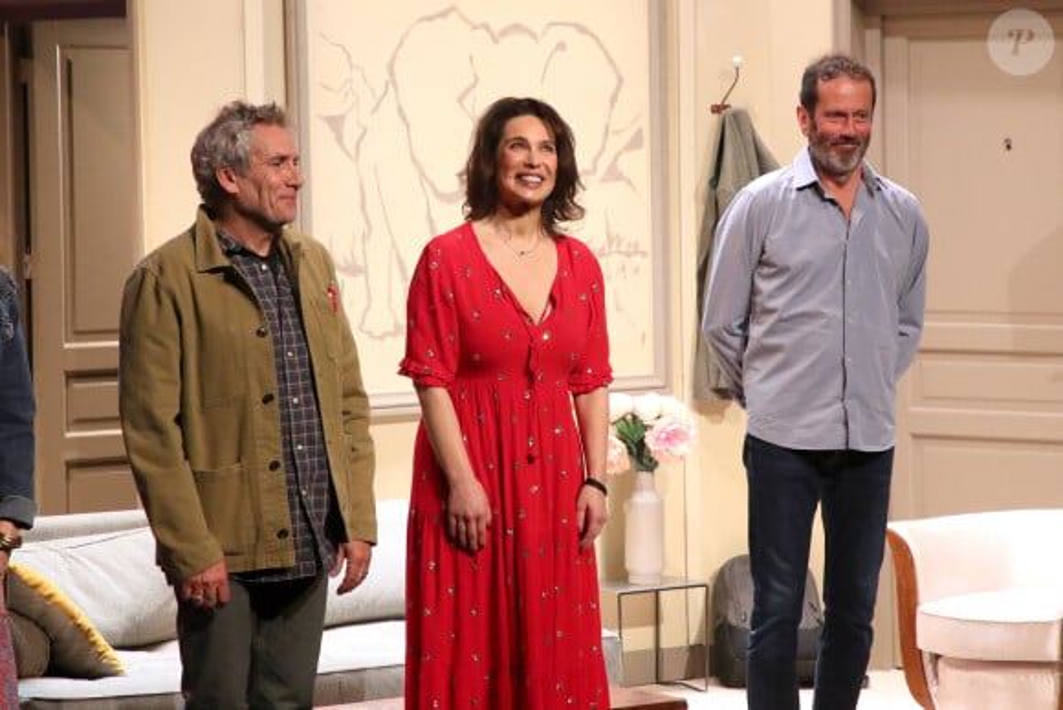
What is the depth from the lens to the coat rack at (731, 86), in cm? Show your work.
Edges: (742, 57), (715, 115)
Real size across the line of sight ≈ 21.1 cm
Apparent size = √((742 − 715)² + (115 − 57)²) = 64 px
Focal length ≈ 2810 px
Depth = focal length × real size / apparent size = 2810 × 21.1 / 64 = 926.4 cm
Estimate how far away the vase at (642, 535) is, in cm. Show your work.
Edges: (644, 471), (644, 585)
Real size across the line of sight ≈ 36.7 cm
Apparent size = 585 − 471 = 114 px
Depth = focal length × real size / apparent size = 2810 × 36.7 / 114 = 904.6 cm
